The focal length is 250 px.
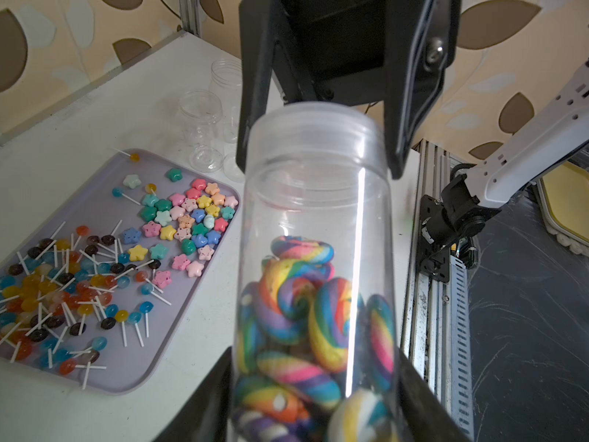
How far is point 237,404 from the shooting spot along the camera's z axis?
0.071 metres

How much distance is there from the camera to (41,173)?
41.2 centimetres

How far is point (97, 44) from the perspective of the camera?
0.524 metres

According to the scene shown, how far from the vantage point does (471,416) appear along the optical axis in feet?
1.177

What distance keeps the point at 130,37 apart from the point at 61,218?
1.416 ft

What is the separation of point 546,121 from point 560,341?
439 millimetres

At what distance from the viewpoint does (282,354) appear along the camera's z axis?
68 mm

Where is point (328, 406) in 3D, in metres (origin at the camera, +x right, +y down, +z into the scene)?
(0.009, 0.046, 0.065)

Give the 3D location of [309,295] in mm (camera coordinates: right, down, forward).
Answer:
(5, 20, 71)

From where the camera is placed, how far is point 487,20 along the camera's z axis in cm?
47.1

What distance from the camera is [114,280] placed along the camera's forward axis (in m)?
0.350

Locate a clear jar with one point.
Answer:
(317, 229)

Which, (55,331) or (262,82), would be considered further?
(55,331)

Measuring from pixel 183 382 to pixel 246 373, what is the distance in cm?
31.3

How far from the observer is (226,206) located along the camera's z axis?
17.01 inches

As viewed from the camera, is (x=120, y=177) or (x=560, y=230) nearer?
(x=120, y=177)

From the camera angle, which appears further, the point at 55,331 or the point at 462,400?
the point at 462,400

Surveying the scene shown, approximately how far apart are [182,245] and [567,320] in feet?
2.578
